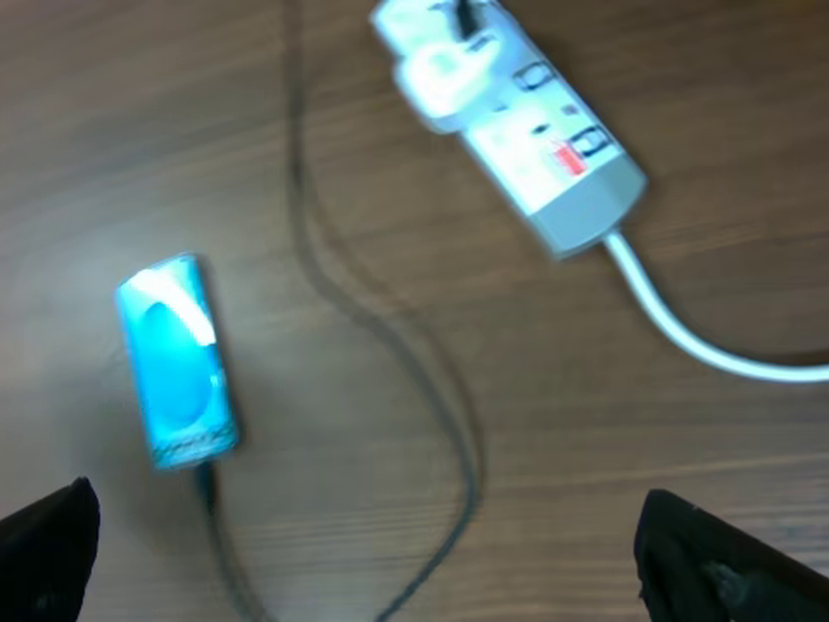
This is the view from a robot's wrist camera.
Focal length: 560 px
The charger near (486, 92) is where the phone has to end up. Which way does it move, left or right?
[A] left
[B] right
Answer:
[B]
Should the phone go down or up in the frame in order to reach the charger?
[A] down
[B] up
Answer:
[B]
